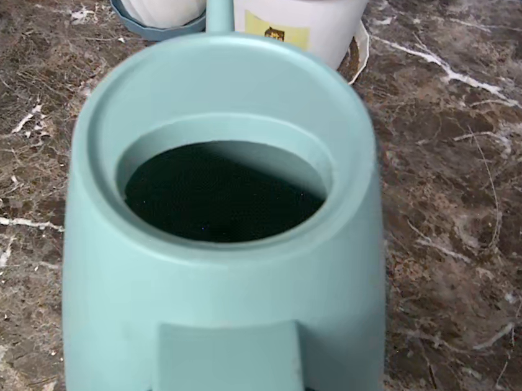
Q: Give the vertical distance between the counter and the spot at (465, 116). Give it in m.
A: 0.00 m
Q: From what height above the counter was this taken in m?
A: 0.37 m
